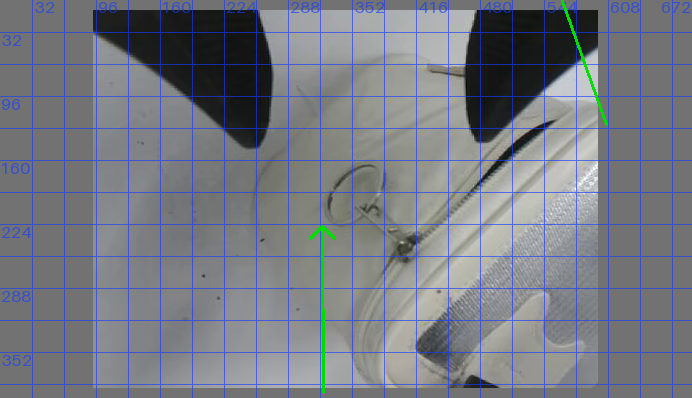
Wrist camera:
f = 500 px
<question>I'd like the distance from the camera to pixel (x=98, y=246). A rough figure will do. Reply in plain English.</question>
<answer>About 218 millimetres from the camera.</answer>
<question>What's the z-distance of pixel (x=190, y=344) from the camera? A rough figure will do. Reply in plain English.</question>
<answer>Somewhere near 251 millimetres.</answer>
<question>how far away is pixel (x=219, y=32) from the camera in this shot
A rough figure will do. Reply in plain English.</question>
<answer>88 millimetres.</answer>
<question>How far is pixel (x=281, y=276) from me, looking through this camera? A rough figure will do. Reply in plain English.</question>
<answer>Close to 258 millimetres.</answer>
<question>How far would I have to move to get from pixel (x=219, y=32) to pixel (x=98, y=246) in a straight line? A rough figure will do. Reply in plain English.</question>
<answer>approx 162 millimetres</answer>
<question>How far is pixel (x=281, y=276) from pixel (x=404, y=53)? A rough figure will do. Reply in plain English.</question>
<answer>They're about 127 millimetres apart.</answer>
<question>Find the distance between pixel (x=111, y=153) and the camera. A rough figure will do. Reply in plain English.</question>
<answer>About 208 millimetres from the camera.</answer>
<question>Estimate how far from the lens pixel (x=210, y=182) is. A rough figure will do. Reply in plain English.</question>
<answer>227 millimetres, roughly.</answer>
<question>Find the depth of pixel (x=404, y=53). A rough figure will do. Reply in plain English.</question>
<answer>245 millimetres, roughly.</answer>
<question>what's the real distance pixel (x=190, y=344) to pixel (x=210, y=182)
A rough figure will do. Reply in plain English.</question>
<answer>I'd say 84 millimetres.</answer>
